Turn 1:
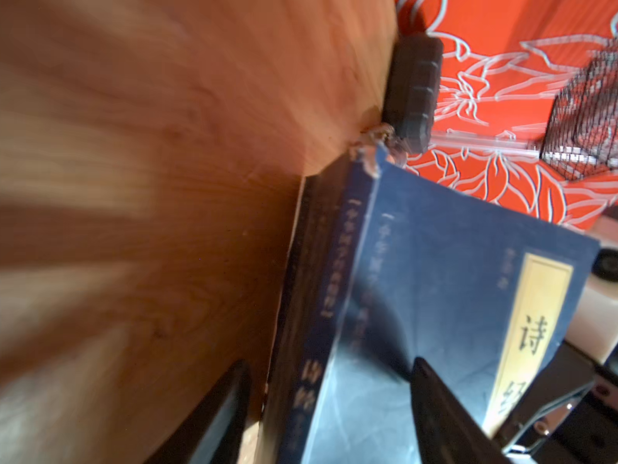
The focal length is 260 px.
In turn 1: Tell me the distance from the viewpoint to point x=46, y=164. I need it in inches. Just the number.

2.8

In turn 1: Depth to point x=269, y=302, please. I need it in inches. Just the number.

7.5

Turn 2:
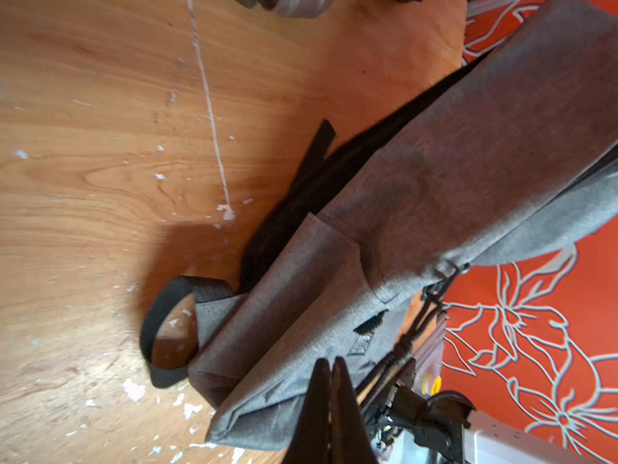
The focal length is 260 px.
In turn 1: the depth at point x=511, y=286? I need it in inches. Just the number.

4.0

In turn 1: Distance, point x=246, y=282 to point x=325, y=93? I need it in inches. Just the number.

5.8

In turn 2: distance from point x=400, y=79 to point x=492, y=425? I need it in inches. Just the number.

21.7

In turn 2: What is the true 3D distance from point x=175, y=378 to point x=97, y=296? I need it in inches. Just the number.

3.4

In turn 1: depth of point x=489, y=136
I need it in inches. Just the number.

30.8

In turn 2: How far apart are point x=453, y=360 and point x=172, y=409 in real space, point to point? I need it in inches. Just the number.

30.2

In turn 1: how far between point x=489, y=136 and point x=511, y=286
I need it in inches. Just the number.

35.2

